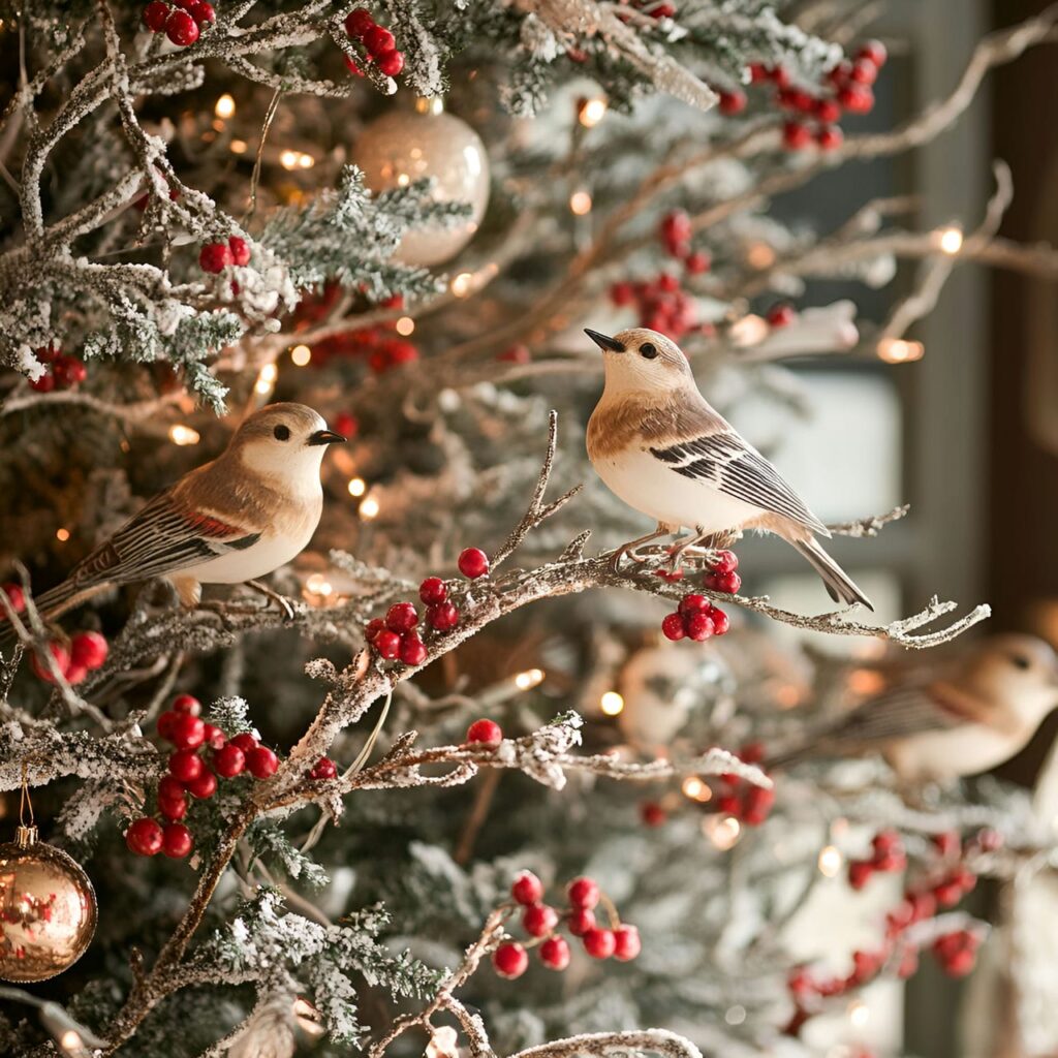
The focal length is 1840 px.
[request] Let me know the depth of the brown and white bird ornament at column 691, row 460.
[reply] 678 mm
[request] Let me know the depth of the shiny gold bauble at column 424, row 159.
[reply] 785 mm
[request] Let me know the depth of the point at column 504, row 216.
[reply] 917 mm
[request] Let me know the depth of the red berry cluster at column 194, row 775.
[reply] 631 mm
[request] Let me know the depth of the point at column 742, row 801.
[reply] 951 mm
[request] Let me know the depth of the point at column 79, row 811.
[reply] 668 mm
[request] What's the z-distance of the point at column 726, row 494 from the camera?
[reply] 683 mm
